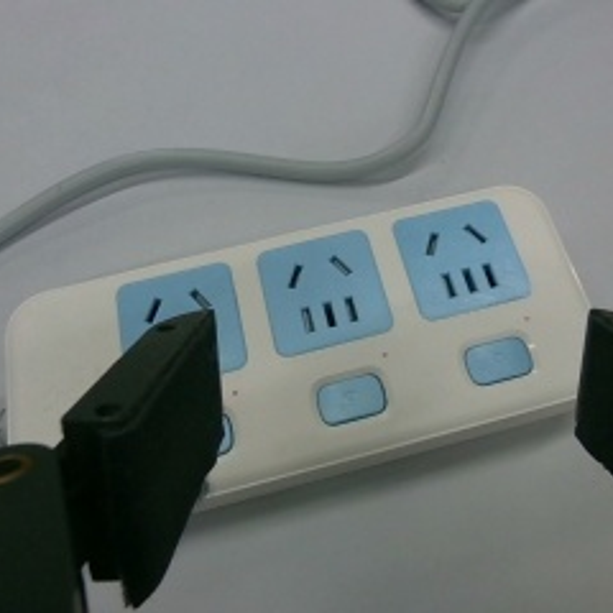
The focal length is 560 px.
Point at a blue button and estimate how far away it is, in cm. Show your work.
Location: (351, 399)
Edge pixels: (321, 408), (383, 390)
Size in pixels = sqrt((383 - 321)**2 + (408 - 390)**2) = 65 px
Actual size ~ 1.7 cm
Distance from the camera = focal length * actual size / size in pixels = 560 * 1.7 / 65 = 14.6 cm
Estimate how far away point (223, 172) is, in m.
0.215
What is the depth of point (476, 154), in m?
0.218
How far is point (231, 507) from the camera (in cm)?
16.8
